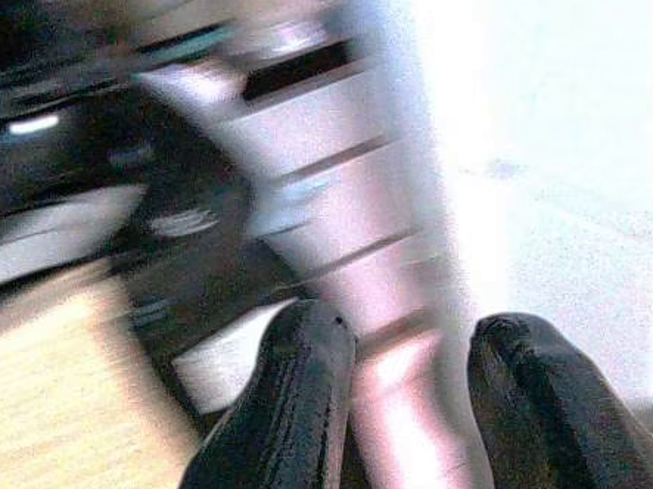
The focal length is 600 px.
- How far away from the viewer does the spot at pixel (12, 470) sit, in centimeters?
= 30.6
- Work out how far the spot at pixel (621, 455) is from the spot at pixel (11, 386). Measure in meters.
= 0.303
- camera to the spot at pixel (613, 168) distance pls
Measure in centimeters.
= 21.8
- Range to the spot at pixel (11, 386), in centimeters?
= 29.6
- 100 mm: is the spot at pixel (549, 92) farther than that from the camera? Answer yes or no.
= Yes.
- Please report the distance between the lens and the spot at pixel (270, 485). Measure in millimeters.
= 60
